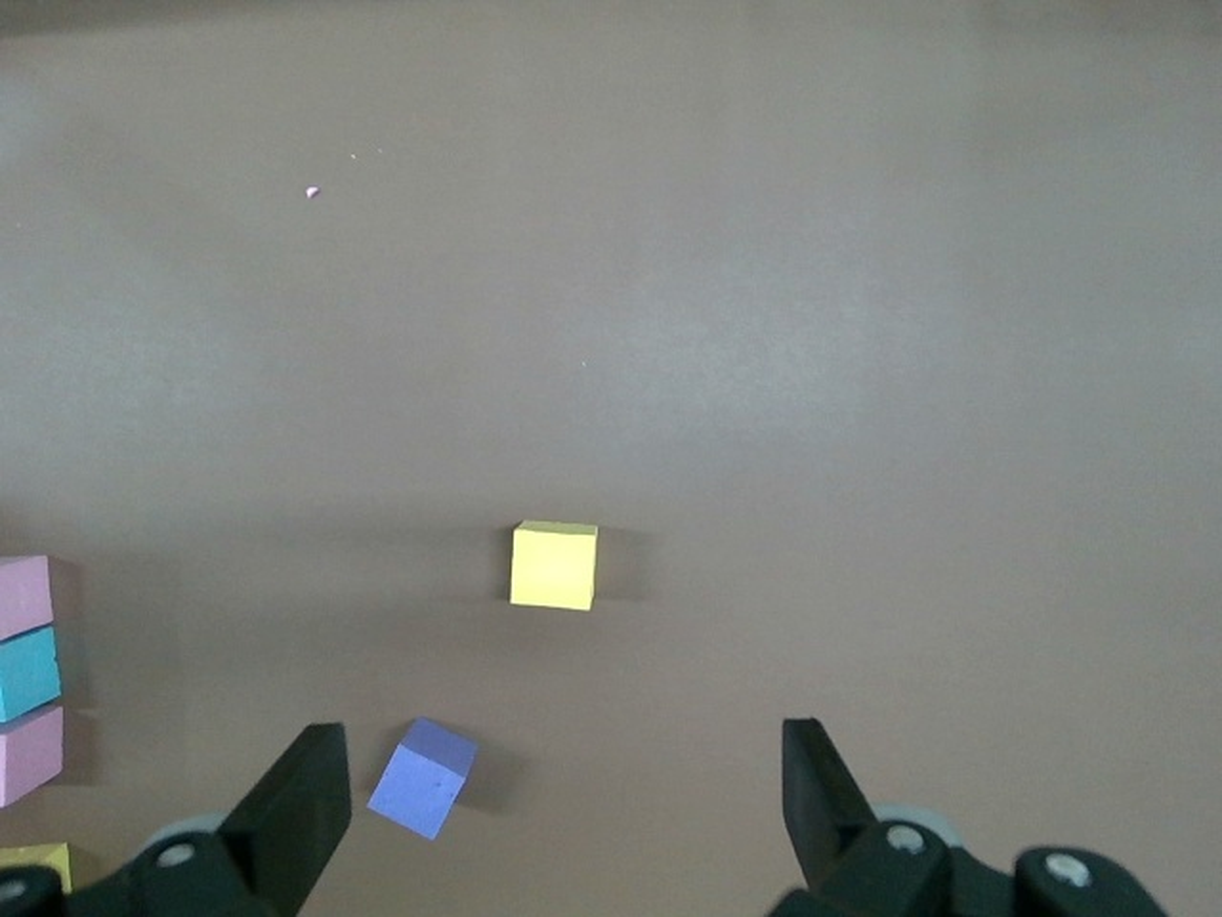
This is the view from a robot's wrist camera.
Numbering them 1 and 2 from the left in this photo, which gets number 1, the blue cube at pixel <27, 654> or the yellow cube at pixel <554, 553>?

the blue cube

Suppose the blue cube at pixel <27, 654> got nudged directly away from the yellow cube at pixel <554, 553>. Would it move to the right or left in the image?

left

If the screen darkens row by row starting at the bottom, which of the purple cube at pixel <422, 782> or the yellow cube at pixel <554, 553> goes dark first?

the purple cube

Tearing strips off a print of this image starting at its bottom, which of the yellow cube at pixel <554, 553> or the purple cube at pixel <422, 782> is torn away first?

the purple cube

